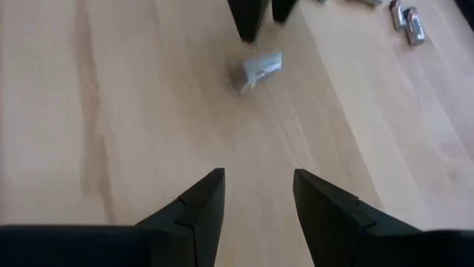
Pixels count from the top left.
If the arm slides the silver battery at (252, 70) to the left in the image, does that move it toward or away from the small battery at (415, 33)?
Away from
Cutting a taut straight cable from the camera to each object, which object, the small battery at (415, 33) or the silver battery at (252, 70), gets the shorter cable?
The silver battery
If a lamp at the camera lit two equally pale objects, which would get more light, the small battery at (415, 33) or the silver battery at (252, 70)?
The silver battery
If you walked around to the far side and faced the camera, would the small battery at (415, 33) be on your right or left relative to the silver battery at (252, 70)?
Left
